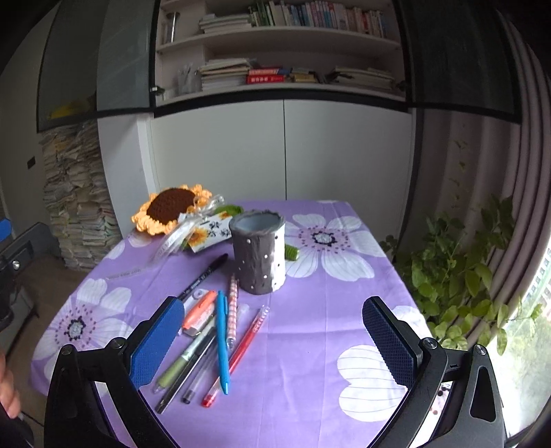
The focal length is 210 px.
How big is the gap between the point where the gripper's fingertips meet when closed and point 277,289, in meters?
0.17

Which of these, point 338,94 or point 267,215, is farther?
point 338,94

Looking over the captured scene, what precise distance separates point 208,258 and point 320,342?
237 mm

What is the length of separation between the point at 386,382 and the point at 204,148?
81.1 cm

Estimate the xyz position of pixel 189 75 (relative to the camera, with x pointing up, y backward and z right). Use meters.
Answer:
(0.610, -0.592, -0.319)

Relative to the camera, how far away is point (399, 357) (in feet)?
0.21

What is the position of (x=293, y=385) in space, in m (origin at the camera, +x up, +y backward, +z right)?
(-0.145, -0.169, 0.019)

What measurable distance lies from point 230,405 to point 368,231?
1.316 ft

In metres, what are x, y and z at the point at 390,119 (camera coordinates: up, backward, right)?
(0.442, -0.631, 0.445)

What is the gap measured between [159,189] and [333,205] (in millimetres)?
683

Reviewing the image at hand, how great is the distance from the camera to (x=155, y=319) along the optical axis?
0.08m

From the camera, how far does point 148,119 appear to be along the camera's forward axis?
2.072 ft

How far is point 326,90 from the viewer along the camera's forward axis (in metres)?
0.62

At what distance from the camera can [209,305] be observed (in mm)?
251

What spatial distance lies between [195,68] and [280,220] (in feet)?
2.55

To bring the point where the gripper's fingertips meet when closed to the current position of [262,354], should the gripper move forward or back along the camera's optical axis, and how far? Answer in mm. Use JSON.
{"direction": "forward", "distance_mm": 73}

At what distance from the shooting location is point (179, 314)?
0.332ft

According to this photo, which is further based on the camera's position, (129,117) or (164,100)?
(164,100)

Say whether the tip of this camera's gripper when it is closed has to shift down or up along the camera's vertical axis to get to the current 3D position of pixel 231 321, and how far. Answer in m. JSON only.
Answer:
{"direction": "down", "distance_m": 0.060}

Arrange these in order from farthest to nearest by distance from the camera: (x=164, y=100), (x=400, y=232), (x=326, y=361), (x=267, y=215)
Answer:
1. (x=400, y=232)
2. (x=164, y=100)
3. (x=267, y=215)
4. (x=326, y=361)

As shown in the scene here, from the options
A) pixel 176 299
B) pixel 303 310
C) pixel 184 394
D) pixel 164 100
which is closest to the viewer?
pixel 176 299

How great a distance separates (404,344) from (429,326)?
55.3 cm

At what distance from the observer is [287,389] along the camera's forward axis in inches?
6.50

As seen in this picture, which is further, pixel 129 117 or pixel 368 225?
pixel 368 225

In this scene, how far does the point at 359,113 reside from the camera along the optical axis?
0.63 m

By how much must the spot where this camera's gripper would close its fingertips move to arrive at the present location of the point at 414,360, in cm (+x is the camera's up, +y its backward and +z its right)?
(-0.9, 7.4, 5.1)

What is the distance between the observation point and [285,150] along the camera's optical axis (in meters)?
0.71
